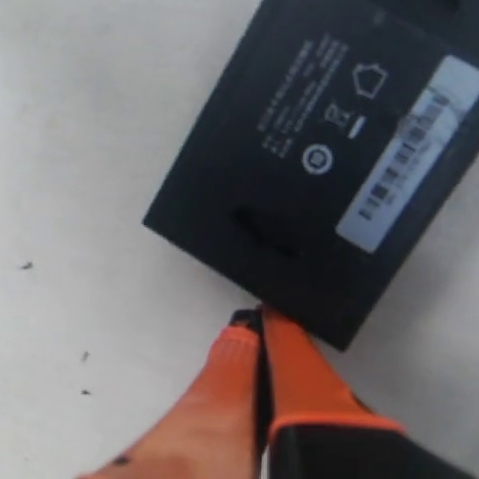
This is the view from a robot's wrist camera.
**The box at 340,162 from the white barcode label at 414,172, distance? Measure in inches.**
0.6 inches

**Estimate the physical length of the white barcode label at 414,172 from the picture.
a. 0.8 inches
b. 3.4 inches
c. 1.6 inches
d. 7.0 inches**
c

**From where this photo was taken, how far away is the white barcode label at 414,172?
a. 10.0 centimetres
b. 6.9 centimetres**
a

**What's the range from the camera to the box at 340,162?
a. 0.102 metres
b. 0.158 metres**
a

